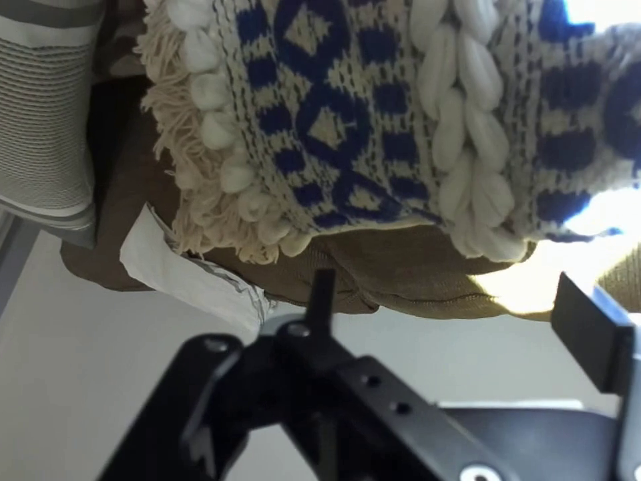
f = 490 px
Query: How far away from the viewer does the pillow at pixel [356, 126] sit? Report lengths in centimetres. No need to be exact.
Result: 21
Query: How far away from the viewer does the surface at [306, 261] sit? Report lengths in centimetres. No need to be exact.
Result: 55
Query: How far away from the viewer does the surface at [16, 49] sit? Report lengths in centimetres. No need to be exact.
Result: 39
